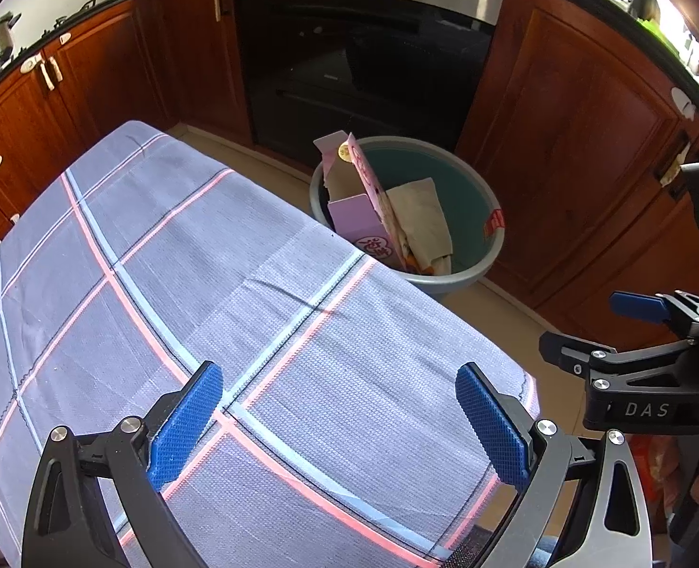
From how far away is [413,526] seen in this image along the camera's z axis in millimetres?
122

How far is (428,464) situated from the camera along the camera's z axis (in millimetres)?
143

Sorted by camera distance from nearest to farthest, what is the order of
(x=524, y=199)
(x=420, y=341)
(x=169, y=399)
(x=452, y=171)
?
(x=169, y=399), (x=420, y=341), (x=452, y=171), (x=524, y=199)

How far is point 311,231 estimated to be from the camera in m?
0.22

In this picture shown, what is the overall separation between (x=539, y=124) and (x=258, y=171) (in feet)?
2.69

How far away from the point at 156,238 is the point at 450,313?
0.790 ft

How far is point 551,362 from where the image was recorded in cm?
13.3

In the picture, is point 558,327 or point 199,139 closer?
point 558,327

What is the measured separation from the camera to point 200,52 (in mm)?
591

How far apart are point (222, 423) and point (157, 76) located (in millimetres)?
1253

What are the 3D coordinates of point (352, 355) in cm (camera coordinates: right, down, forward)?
(0.2, 4.3, 17.3)

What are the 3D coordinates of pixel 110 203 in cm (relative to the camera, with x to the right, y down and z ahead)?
(-25.3, -8.7, 22.3)

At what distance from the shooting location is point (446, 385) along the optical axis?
16.7cm

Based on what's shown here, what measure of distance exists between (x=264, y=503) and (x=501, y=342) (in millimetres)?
700

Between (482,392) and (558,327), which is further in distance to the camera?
(558,327)

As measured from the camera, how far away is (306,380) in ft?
0.54

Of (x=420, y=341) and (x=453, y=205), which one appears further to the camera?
(x=453, y=205)

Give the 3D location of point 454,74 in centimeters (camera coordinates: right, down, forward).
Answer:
(18.0, -35.1, 37.2)

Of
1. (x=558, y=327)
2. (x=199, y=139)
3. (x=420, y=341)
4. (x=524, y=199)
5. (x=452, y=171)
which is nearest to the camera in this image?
(x=420, y=341)

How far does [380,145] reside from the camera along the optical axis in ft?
1.22

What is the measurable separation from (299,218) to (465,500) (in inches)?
9.17

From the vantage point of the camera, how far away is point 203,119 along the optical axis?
34.69 inches

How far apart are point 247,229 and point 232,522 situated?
0.677 feet
